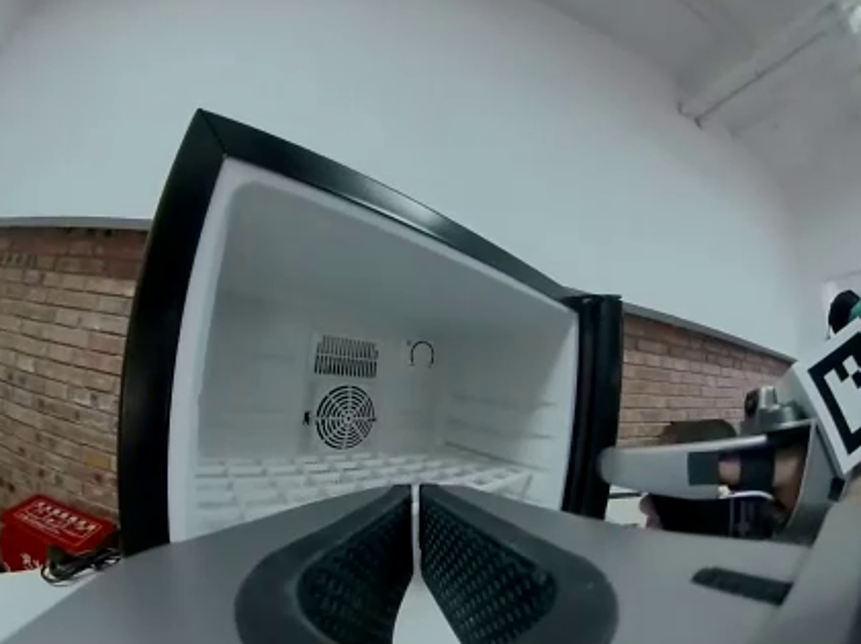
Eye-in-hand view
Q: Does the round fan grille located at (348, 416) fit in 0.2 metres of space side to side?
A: Yes
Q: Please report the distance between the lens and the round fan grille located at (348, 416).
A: About 14.6 inches
